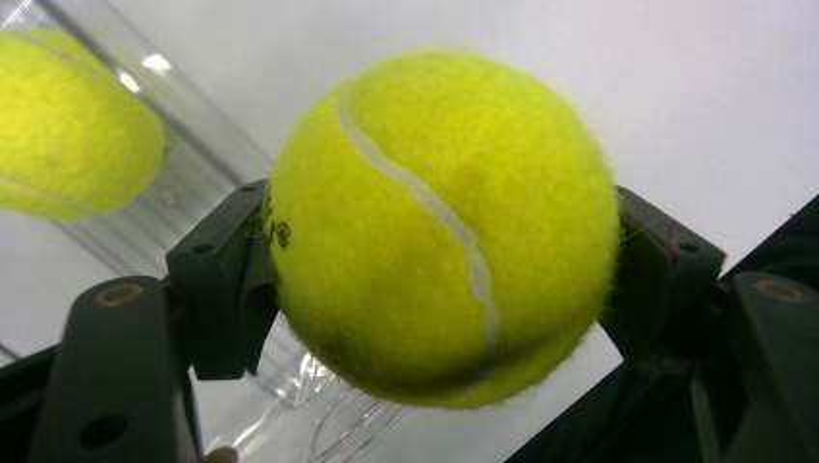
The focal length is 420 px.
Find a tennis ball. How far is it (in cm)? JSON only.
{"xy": [80, 130], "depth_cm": 13.4}
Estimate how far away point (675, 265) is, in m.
0.074
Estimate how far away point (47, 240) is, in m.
0.195
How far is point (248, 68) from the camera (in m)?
0.189
